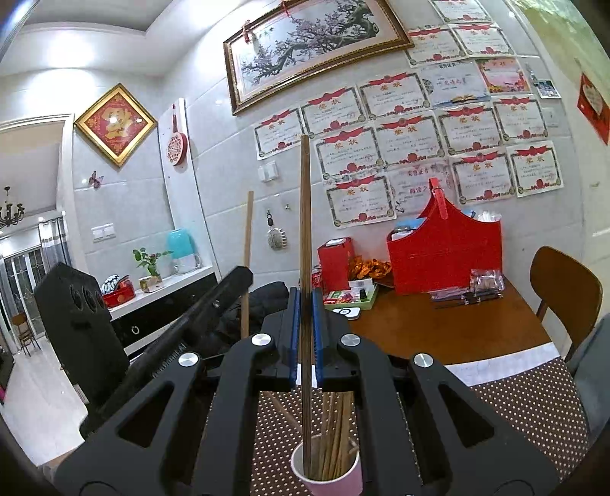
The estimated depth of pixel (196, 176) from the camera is 1.370 m.
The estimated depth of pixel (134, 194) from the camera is 1.263 m.
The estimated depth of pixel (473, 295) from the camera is 0.573 m.
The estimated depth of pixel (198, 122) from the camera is 1.273 m.
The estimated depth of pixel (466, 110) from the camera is 0.674 m.
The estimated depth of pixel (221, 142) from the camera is 1.220 m.
